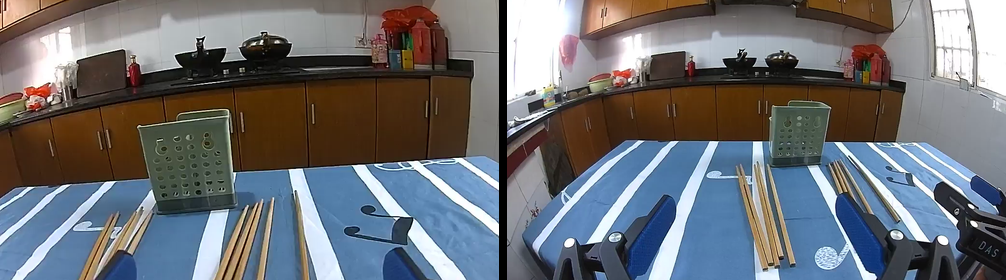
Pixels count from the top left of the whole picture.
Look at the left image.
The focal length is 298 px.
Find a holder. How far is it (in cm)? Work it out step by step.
Pixel: (192, 165)
Edges: (146, 167), (232, 158)
Size in pixels = sqrt((232 - 146)**2 + (167 - 158)**2) = 86 px
Physical size ~ 12.9 cm
Depth = focal length * physical size / size in pixels = 298 * 12.9 / 86 = 44.7 cm
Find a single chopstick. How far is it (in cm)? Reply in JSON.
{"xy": [302, 257], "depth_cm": 32.0}
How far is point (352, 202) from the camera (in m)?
0.445
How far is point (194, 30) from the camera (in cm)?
186.6
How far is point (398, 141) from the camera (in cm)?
165.6
